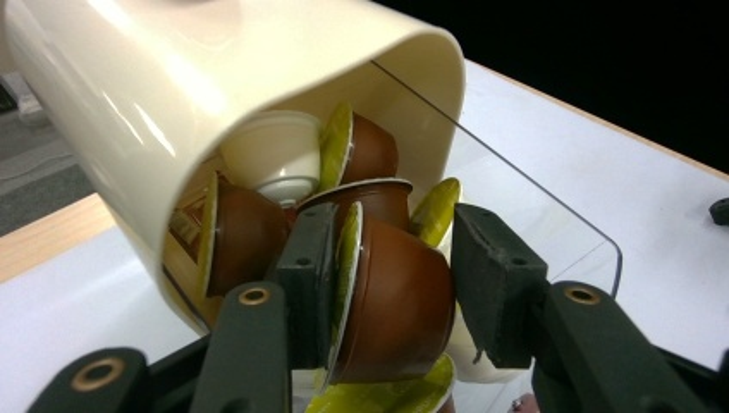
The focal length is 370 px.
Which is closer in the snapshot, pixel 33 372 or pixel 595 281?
pixel 33 372

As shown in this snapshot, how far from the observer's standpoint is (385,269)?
87mm

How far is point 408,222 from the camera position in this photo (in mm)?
153

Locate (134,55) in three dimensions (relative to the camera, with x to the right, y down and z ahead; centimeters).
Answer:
(-6.4, -4.2, 10.3)

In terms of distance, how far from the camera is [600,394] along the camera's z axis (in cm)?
4.9

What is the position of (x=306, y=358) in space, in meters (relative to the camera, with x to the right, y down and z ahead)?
(-0.012, 0.032, 0.078)

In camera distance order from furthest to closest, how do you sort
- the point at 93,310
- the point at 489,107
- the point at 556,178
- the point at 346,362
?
the point at 489,107 > the point at 556,178 > the point at 93,310 > the point at 346,362

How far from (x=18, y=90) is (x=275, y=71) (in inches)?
82.71

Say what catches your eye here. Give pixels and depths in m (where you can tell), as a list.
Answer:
- brown pod [391,302]: 0.085 m
- white pod [275,155]: 0.159 m
- clear plastic panel [551,224]

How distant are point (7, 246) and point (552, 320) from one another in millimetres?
434

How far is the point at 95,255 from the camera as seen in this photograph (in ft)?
0.986

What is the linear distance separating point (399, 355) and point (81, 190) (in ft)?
4.859

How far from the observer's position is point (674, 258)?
304 millimetres

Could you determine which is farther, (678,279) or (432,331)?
(678,279)

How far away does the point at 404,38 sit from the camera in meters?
0.105

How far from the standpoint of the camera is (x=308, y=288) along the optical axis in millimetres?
73

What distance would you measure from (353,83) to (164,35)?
0.085 m

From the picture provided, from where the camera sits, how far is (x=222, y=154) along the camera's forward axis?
16.8cm
